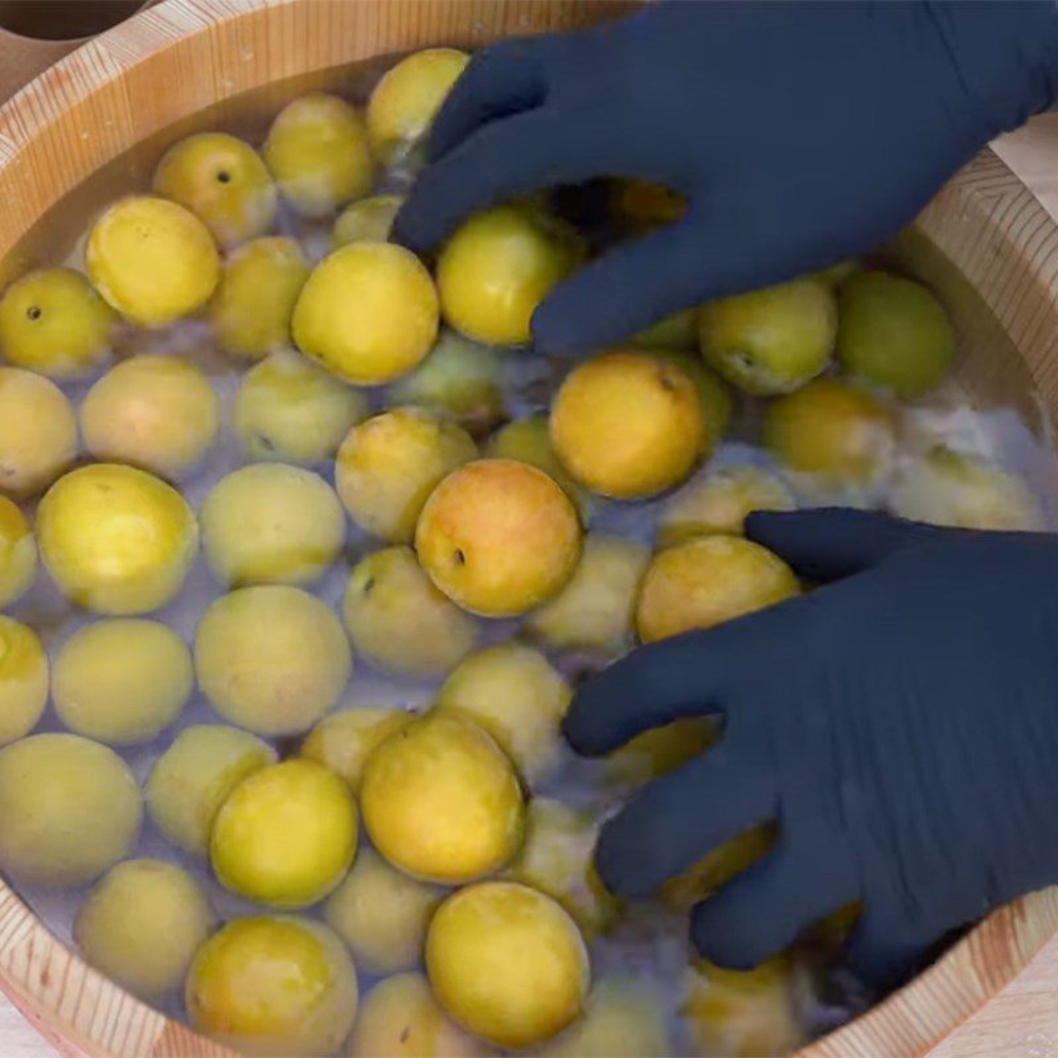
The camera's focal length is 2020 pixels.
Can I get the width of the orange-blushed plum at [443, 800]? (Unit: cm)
4.4cm
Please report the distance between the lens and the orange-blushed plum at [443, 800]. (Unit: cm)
51.8cm
